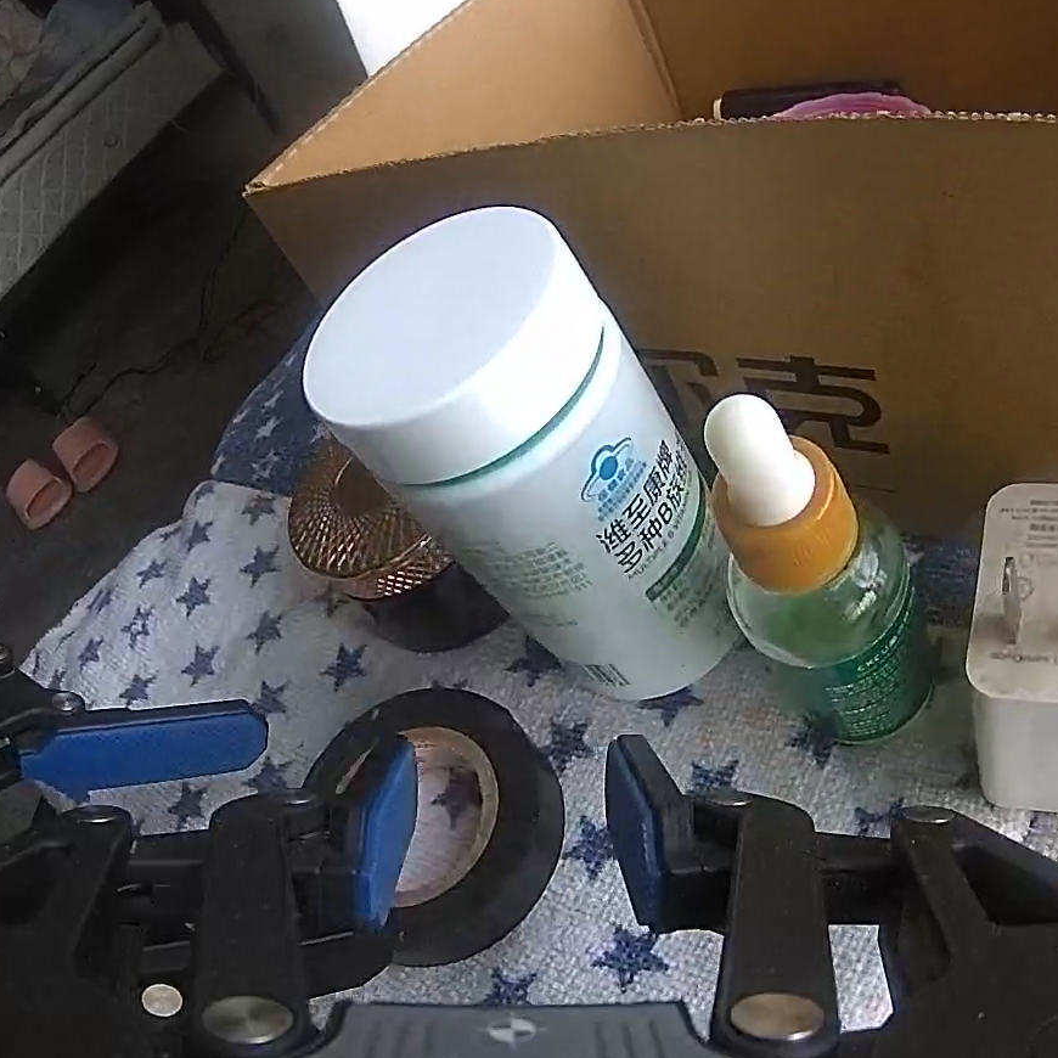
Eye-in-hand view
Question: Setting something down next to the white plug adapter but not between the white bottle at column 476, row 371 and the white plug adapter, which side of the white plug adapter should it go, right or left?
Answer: Right

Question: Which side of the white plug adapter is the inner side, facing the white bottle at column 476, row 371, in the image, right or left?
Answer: Left

